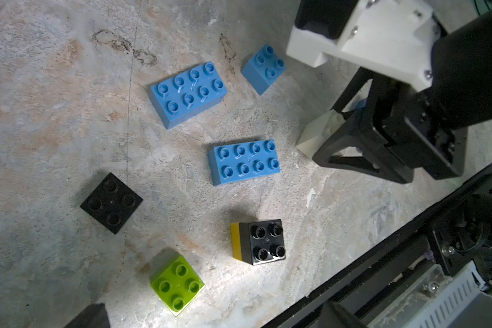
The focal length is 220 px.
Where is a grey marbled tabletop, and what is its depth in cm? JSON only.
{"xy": [0, 121], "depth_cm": 16.8}
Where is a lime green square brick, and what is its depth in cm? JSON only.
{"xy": [177, 286], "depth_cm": 17.4}
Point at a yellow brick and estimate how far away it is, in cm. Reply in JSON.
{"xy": [237, 241], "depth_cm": 20.1}
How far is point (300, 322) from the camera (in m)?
0.225
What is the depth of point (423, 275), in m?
0.284
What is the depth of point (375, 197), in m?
0.280
